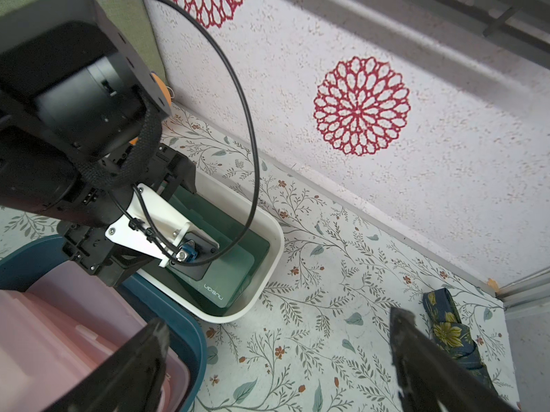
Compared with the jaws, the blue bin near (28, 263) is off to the left.
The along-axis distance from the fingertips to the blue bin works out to 14.3 centimeters.
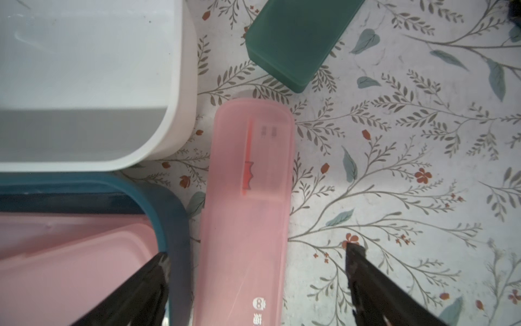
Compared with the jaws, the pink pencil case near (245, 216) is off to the left.
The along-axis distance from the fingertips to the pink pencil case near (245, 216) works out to 6.3 centimeters.
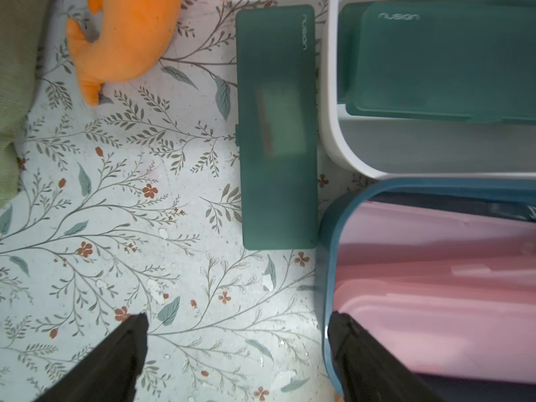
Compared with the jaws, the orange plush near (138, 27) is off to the left.
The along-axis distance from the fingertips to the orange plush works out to 15.3 centimeters.
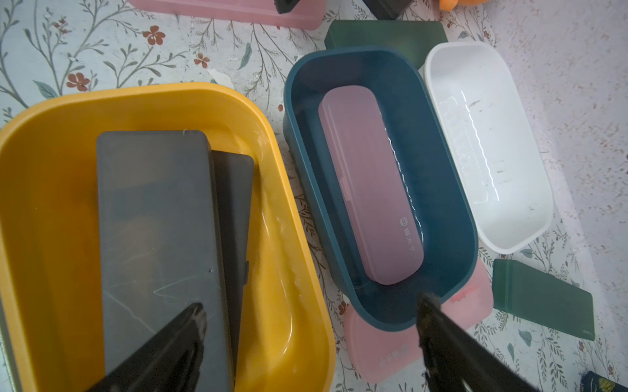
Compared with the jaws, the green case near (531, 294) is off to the right.
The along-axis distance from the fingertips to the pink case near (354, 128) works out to 19.8 centimeters.
